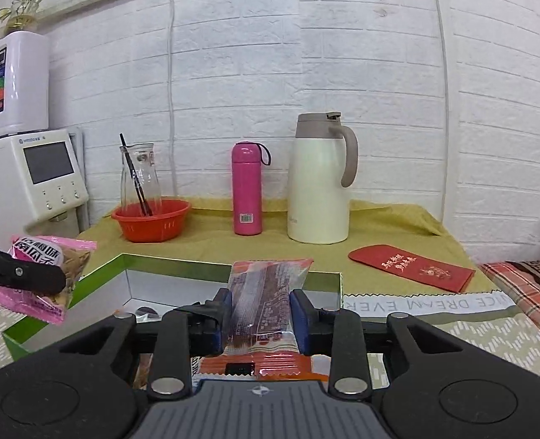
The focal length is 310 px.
Pick the farther one: the box at (100, 277) or the spot at pixel (171, 252).

The spot at pixel (171, 252).

Pick the farther one: the white appliance at (29, 181) or the red envelope at (411, 269).

The white appliance.

Pick the farther one: the spot at pixel (171, 319) or the spot at pixel (151, 223).

The spot at pixel (151, 223).

Pick the farther one: the spot at pixel (107, 124) or the spot at pixel (346, 68).

The spot at pixel (107, 124).

So how far away from us is the spot at pixel (208, 226) in this picture?

72.3 centimeters.

